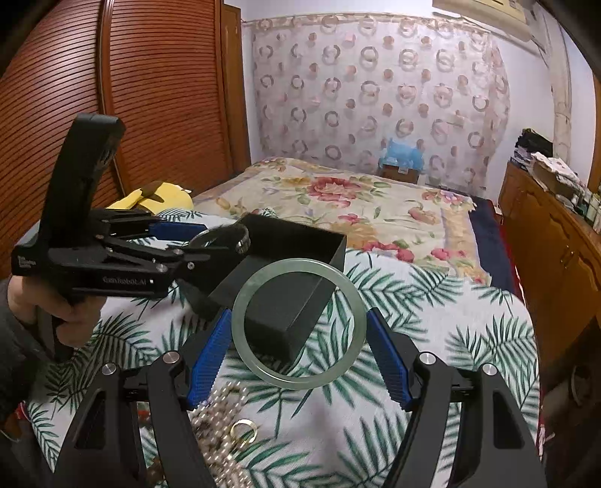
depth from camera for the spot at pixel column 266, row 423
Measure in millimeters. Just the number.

145

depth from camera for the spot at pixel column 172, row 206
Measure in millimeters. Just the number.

675

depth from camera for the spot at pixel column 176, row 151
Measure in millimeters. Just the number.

932

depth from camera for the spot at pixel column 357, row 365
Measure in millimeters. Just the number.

182

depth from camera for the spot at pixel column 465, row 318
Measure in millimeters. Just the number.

201

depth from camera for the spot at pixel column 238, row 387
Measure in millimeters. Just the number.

167

